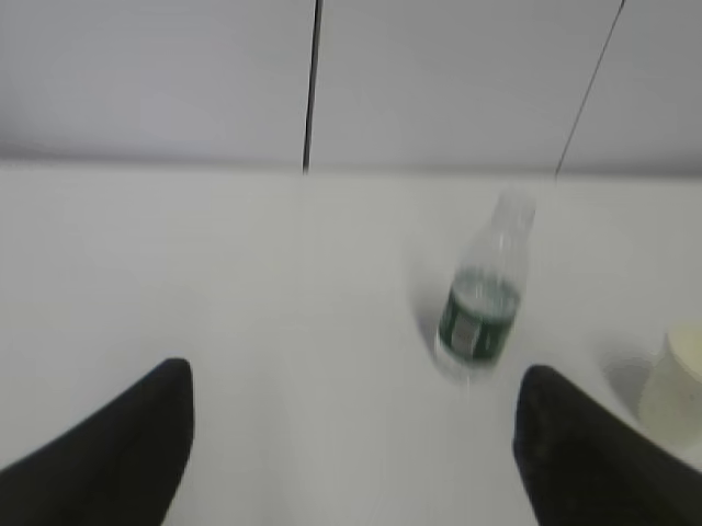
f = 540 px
Give the depth of the cup relative to the camera.
A) 16 inches
B) 27 inches
C) 81 inches
D) 47 inches
Answer:
A
is the bottle over 1 inch wide
A) Yes
B) No
Answer:
A
How far does the camera sit from the bottle?
A) 17 inches
B) 24 inches
Answer:
A
Roughly how far is the cup at x=679, y=384 from the bottle at x=483, y=297 in the actual scene?
A) 4 inches
B) 6 inches
C) 9 inches
Answer:
B
